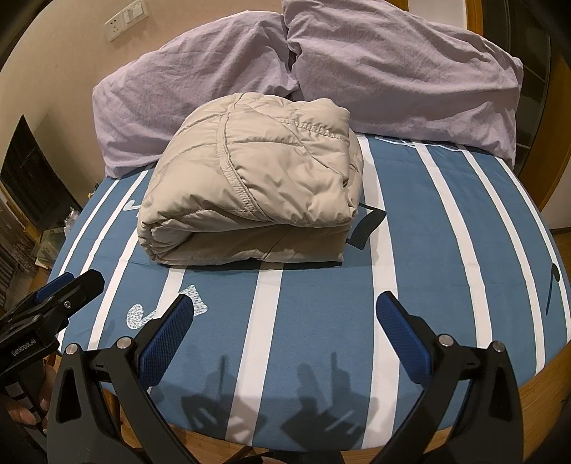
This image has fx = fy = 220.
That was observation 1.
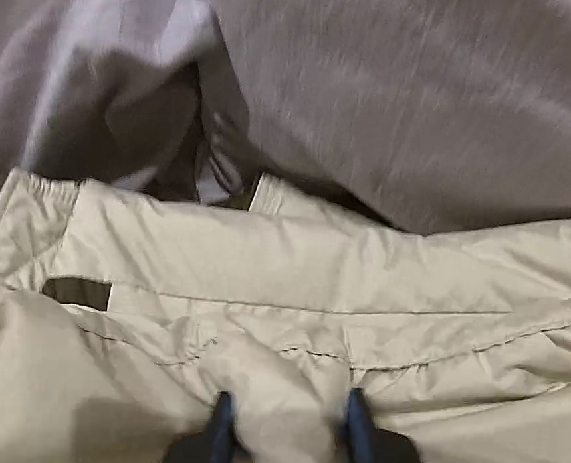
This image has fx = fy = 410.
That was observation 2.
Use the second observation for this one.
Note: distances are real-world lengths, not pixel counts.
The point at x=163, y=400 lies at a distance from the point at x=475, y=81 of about 137 millimetres.
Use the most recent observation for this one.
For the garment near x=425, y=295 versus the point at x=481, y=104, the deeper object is the garment near x=425, y=295.
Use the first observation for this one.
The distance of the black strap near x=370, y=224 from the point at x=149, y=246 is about 280 millimetres.
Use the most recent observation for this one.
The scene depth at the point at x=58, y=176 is 221 millimetres.
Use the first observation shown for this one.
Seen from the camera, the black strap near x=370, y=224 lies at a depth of 262 millimetres.
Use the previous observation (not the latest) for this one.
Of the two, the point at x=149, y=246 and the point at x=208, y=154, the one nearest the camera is the point at x=208, y=154.
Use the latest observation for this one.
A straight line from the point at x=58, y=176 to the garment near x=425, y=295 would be 212 millimetres long.
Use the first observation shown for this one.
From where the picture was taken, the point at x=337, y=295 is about 214 millimetres away.
